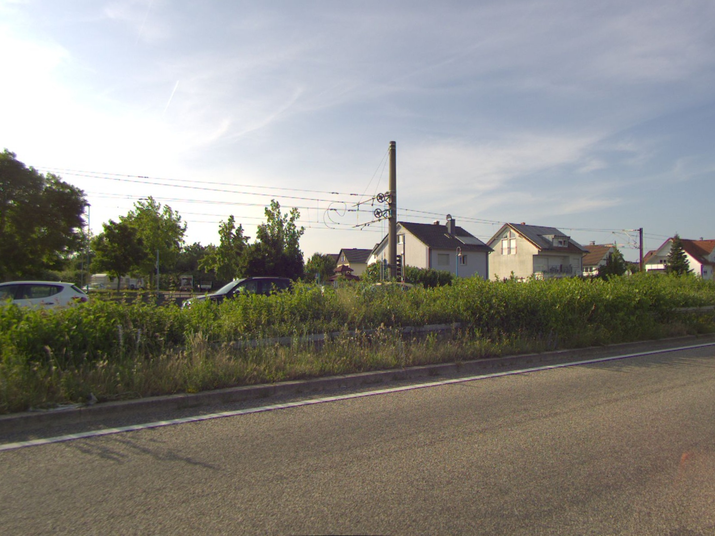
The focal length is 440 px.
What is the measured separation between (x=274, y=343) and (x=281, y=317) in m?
0.85

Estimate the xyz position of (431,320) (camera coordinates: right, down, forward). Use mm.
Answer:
(1314, 911, 7917)

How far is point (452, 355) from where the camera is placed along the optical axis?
6.98 m

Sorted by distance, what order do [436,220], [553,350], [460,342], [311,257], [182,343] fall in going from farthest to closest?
[311,257] → [436,220] → [553,350] → [460,342] → [182,343]

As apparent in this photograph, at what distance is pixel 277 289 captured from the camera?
8.73 metres

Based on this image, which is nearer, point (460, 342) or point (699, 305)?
point (460, 342)

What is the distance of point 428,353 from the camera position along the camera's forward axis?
6871 millimetres

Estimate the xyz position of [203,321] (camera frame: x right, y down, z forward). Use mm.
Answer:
(-2265, 755, 6403)

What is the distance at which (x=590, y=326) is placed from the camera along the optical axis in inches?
374

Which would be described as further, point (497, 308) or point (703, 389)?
point (497, 308)

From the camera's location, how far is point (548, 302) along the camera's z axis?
29.7ft

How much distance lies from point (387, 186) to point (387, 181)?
356 mm

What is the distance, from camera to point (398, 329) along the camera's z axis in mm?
7620

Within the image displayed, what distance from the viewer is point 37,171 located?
26.2 m

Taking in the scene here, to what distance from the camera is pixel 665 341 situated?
9957mm

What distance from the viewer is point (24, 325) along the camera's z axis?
16.0 feet

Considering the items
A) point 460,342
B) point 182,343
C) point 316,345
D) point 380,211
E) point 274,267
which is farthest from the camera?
point 274,267

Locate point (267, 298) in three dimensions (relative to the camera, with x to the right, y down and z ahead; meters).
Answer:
(-1.54, 0.50, 7.46)

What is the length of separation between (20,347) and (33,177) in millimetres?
27253

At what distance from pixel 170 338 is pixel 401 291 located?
486cm

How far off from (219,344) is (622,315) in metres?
8.57

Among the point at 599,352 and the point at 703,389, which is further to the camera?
the point at 599,352

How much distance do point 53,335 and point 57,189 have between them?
27206 millimetres
